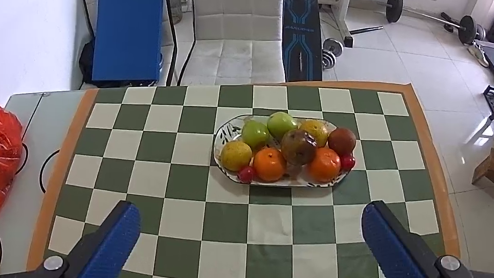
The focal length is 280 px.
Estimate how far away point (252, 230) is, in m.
0.481
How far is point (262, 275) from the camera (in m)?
0.430
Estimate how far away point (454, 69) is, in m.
1.899
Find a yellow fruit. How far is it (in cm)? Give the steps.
Location: (235, 155)
Opposite edges: (228, 170), (243, 141)
Size in pixels = √((243 - 228)² + (170 - 141)²) = 33 px
True size ≈ 6.0 cm
Distance = focal length · true size / size in pixels = 280 · 6.0 / 33 = 50.9 cm
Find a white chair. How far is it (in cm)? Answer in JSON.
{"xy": [236, 25], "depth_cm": 123.3}
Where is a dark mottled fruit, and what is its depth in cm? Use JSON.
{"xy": [297, 148], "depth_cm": 47.9}
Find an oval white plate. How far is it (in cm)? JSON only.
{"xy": [229, 131], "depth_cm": 58.7}
